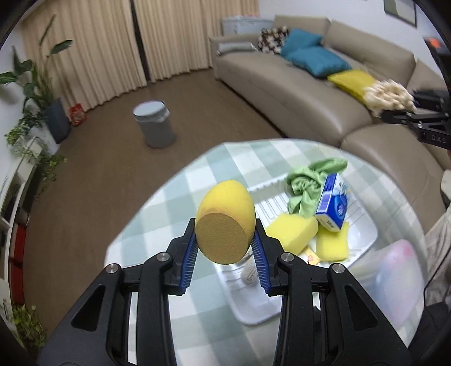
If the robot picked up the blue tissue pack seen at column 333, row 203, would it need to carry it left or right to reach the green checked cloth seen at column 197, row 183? left
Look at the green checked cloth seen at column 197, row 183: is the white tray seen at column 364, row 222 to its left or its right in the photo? right
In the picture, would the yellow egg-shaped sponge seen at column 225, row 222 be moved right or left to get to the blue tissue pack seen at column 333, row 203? right
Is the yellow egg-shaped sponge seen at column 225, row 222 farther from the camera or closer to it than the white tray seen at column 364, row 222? closer
